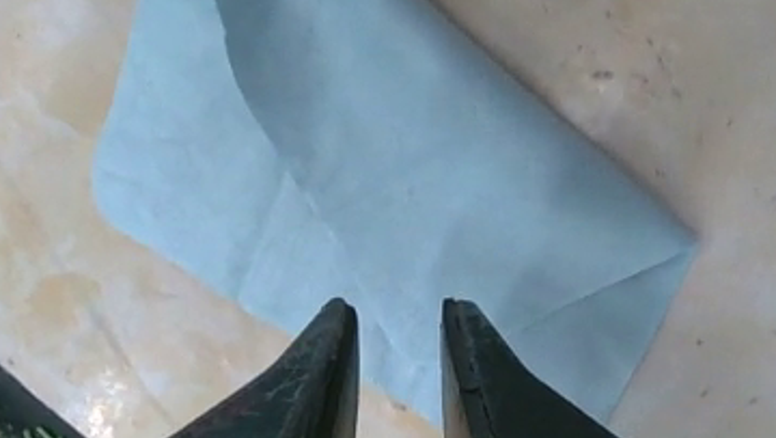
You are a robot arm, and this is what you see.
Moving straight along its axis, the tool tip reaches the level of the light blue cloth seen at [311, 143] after five centimetres.
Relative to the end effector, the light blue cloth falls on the left.
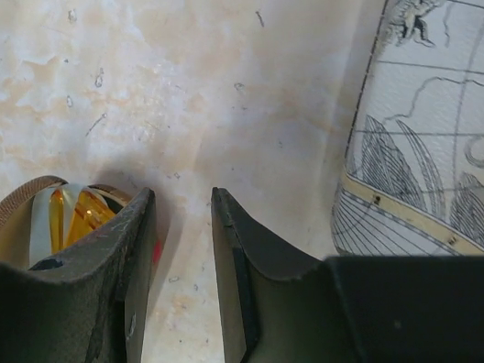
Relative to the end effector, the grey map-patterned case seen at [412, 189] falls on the right.
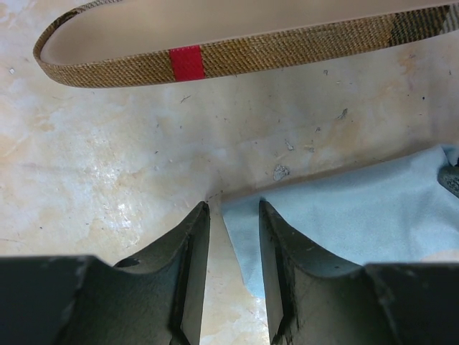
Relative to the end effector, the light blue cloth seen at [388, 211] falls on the right.
